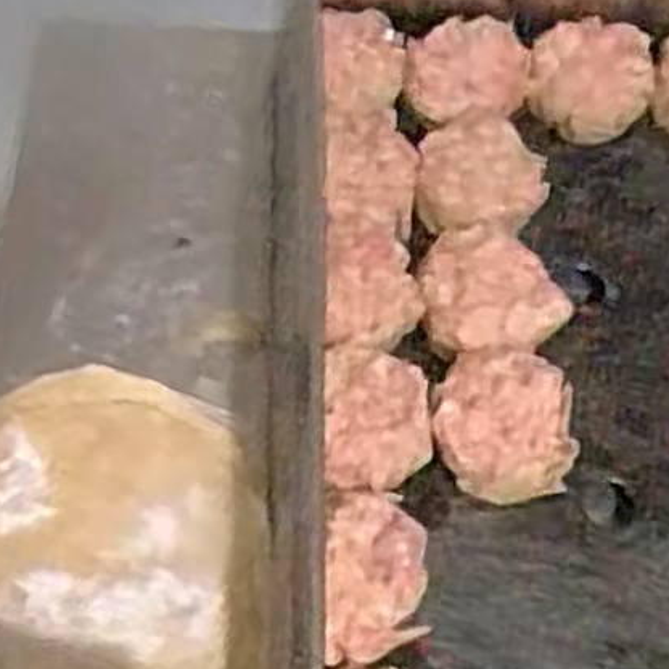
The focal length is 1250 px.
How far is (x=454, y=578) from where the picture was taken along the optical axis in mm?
350

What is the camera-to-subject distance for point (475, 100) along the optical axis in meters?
0.410

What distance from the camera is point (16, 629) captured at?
341 millimetres

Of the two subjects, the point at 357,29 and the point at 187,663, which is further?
the point at 357,29

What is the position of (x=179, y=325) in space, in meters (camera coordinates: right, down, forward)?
(-0.050, -0.003, 0.401)

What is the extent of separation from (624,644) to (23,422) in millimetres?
182

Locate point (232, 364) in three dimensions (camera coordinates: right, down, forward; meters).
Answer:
(-0.032, 0.009, 0.390)

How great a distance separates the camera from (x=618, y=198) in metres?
0.418

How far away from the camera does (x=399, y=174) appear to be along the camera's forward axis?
1.290 feet

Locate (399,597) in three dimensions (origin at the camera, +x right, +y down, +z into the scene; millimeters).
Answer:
(16, 66, 321)

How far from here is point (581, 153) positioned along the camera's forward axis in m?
0.425

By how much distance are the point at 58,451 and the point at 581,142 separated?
202mm

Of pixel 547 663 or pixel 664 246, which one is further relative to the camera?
pixel 664 246

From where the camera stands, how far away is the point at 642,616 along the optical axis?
35.5cm

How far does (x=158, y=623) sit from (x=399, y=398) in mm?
90

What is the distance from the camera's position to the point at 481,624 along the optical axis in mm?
345

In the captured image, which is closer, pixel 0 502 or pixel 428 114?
pixel 0 502

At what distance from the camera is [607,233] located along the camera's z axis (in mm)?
412

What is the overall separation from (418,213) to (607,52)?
8.8 centimetres

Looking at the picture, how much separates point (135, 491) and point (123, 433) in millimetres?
19
